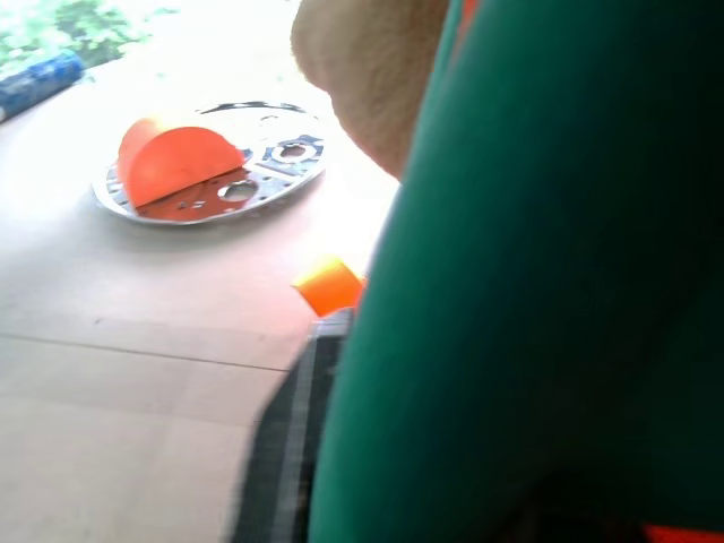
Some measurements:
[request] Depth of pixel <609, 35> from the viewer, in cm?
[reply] Close to 4.8 cm.
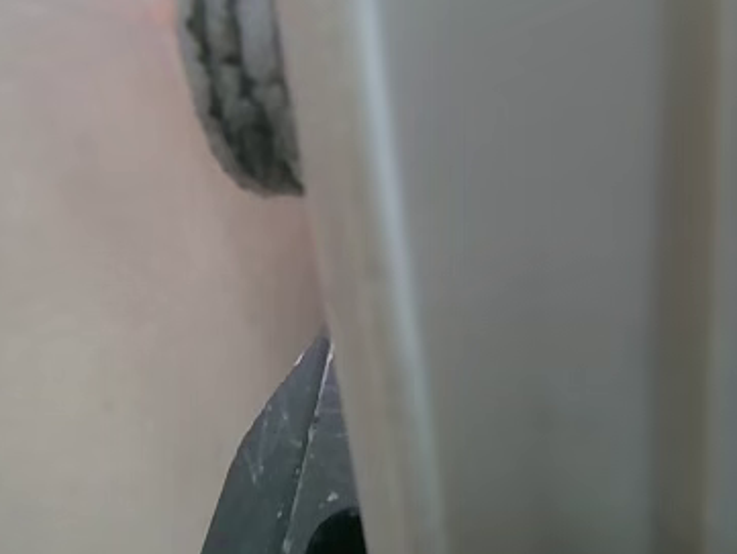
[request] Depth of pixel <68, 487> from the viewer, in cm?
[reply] Close to 18.6 cm.
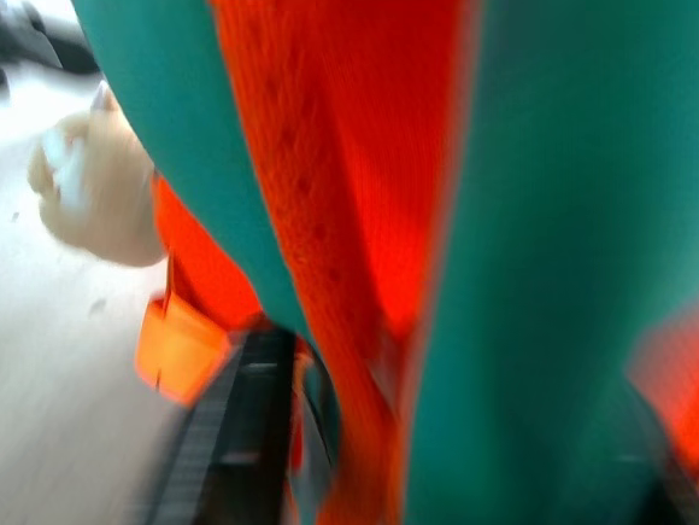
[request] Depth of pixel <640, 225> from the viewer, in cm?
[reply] Close to 5.9 cm.
